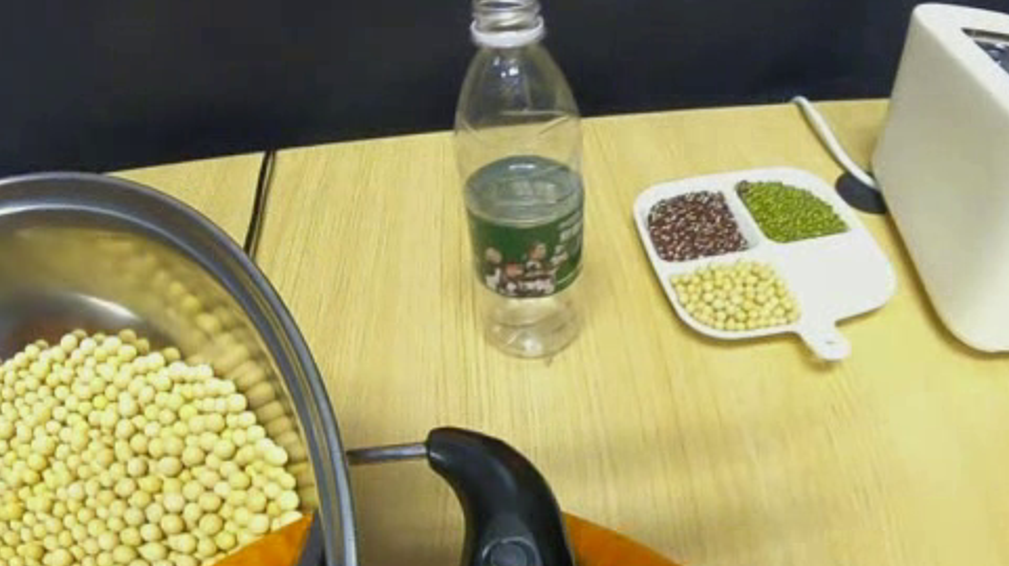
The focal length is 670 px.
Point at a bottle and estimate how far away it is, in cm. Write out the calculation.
Location: (512, 120)
Endpoints: (461, 174), (580, 169)
Size in pixels = √((580 - 461)² + (174 - 169)²) = 119 px
True size ≈ 5.5 cm
Distance = focal length × true size / size in pixels = 670 × 5.5 / 119 = 31.0 cm
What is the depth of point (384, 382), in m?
0.388
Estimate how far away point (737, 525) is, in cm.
26.8
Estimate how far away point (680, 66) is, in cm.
61.1
